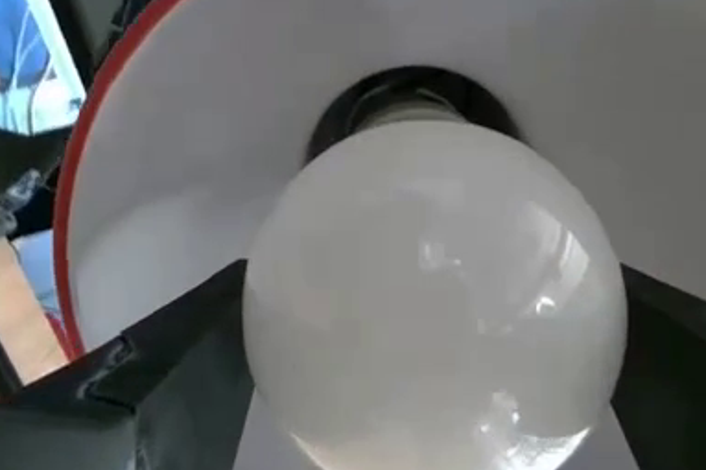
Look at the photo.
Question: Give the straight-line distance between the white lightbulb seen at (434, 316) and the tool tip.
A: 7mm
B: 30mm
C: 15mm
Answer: B

